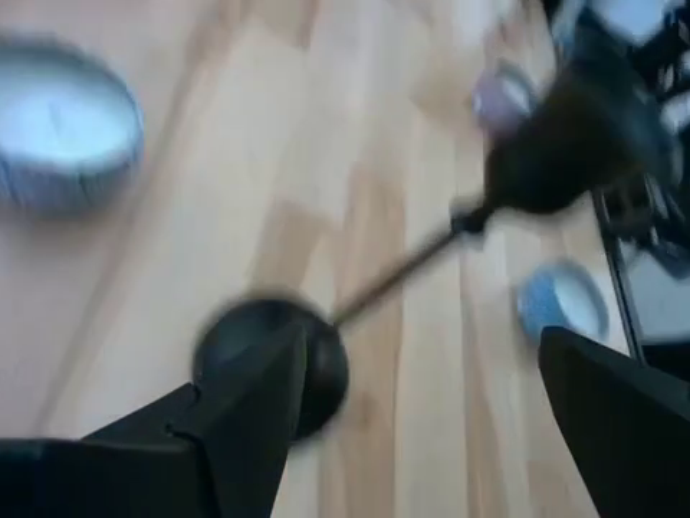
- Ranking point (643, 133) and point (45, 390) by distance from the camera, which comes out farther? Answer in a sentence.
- Out of point (643, 133) and point (45, 390), the one further from the camera is point (45, 390).
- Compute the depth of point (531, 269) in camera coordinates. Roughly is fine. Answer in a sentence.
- Point (531, 269) sits 27 cm from the camera.
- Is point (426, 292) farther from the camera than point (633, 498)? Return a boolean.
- True
